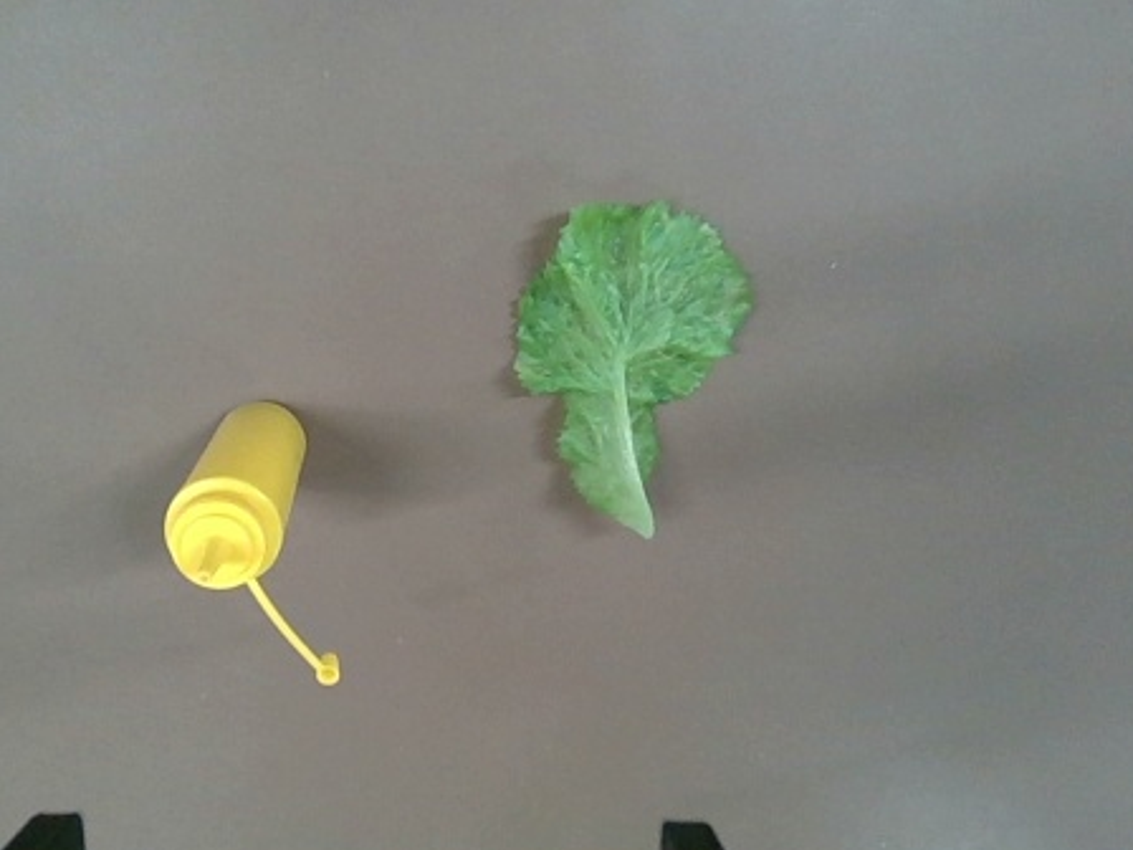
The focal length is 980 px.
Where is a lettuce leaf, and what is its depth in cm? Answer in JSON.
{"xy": [638, 299], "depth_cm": 49.5}
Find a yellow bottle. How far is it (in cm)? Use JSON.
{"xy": [228, 509], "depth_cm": 38.6}
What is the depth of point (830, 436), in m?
0.548
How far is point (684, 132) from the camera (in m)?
0.488
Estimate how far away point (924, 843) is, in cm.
64.9
